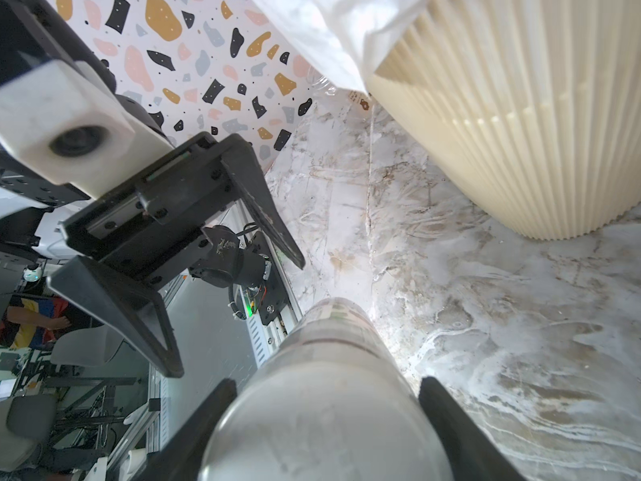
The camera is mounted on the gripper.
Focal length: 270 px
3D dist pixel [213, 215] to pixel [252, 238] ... 39.7 centimetres
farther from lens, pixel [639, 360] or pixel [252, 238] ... Pixel [252, 238]
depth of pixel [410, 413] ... 6.5 centimetres
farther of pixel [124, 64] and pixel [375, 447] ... Pixel [124, 64]
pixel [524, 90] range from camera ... 9.9 centimetres
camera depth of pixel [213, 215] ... 20.3 centimetres
